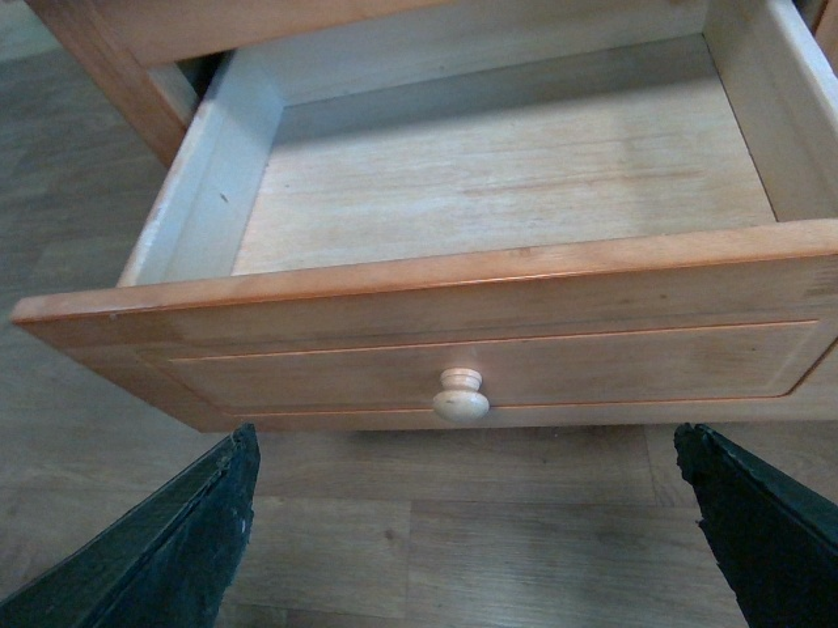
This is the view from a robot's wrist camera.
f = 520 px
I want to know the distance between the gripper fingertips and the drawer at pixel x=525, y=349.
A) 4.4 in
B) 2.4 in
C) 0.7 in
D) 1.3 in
A
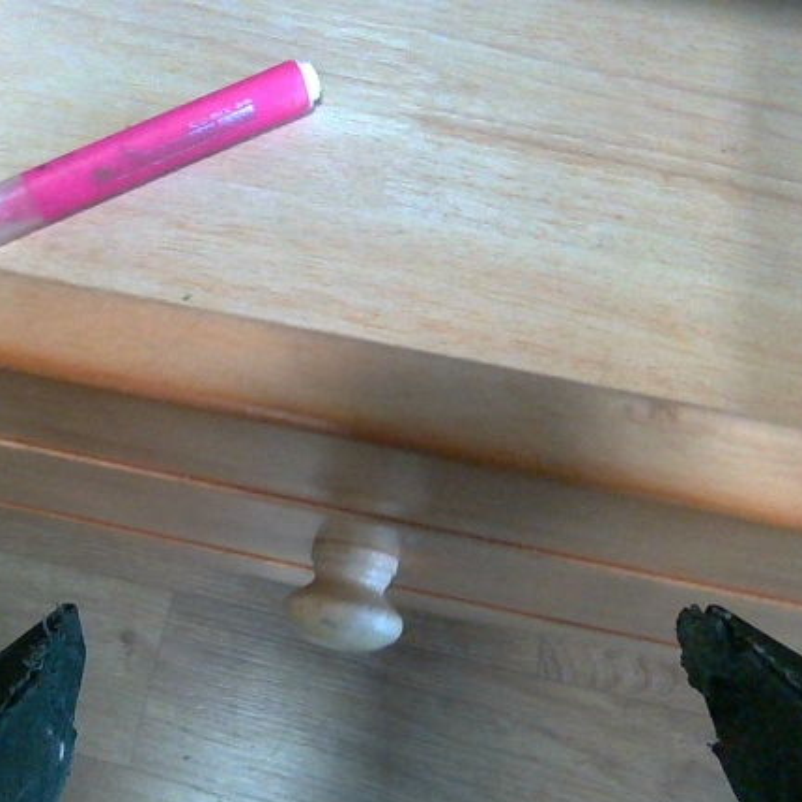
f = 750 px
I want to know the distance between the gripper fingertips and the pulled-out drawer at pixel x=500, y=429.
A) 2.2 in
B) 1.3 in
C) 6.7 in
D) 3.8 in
B
